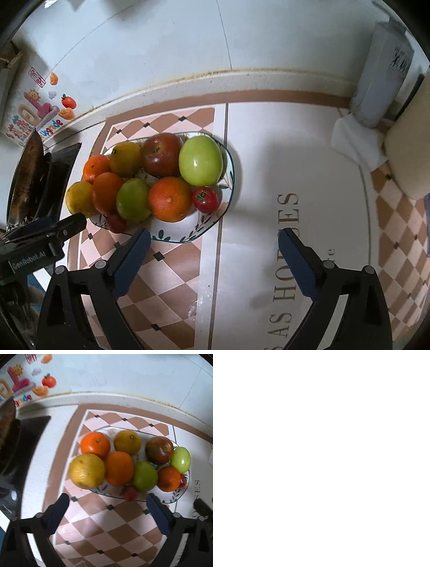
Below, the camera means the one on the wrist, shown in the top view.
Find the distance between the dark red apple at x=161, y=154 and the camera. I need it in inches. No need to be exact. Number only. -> 8
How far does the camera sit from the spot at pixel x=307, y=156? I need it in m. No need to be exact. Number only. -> 0.22
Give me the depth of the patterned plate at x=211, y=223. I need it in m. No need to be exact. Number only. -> 0.19
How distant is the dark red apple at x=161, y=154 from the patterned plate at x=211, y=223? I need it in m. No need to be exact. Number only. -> 0.10
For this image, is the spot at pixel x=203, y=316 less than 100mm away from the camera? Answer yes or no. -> No
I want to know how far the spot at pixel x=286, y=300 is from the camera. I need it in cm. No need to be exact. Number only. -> 15
